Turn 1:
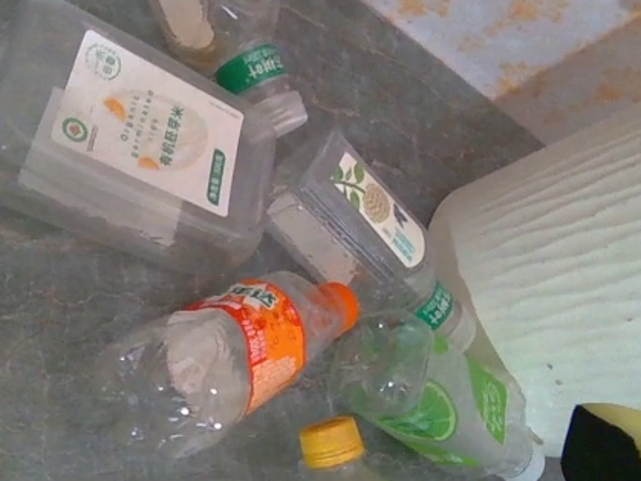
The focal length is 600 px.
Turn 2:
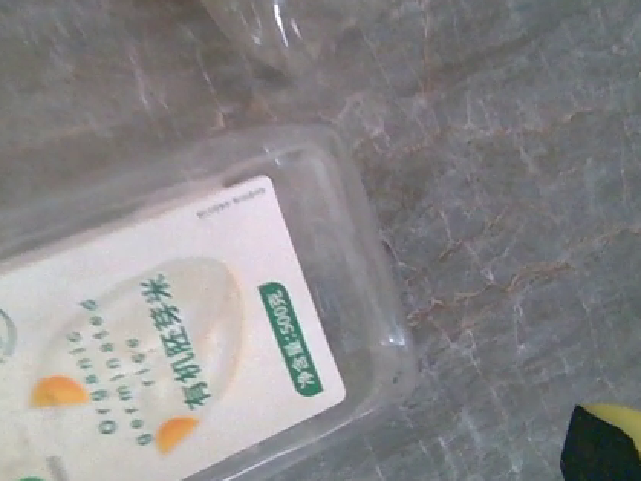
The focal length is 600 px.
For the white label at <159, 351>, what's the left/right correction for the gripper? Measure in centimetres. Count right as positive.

-2.5

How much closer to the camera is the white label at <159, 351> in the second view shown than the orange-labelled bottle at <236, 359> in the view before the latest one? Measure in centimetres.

11.5

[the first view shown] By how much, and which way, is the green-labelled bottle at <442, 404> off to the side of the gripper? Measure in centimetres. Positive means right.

+9.7

